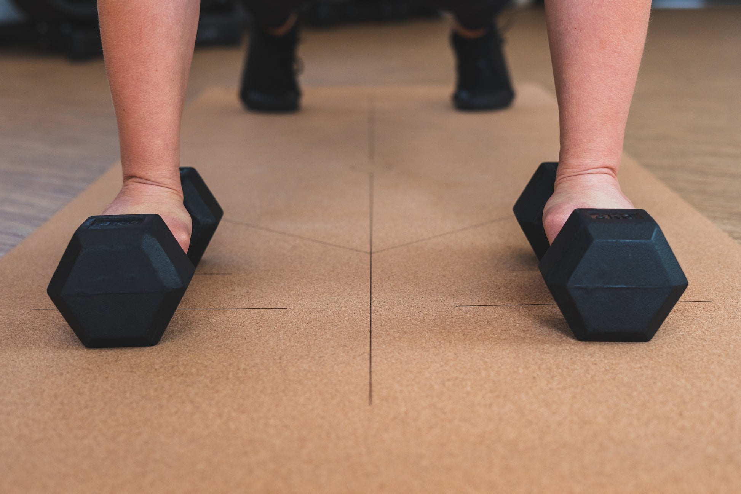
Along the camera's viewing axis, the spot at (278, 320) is 736 mm out.
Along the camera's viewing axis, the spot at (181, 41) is 765 mm out.
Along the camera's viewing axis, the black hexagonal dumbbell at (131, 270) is 679 mm out.
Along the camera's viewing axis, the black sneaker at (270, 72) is 1462 mm out.
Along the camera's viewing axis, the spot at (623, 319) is 686 mm out.
